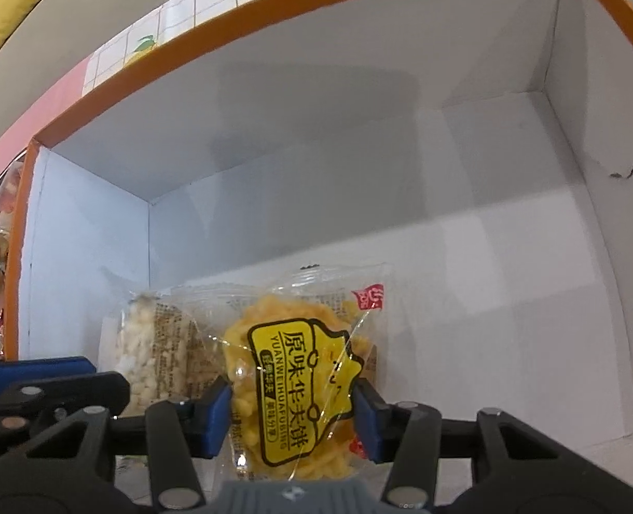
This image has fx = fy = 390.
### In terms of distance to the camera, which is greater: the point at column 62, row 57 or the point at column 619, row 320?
The point at column 62, row 57.

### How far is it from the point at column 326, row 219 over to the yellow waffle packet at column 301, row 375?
Approximately 11.7 centimeters.

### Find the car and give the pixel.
I'd need a view that shows the car, and this one doesn't.

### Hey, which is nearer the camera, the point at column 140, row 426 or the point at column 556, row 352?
The point at column 140, row 426.

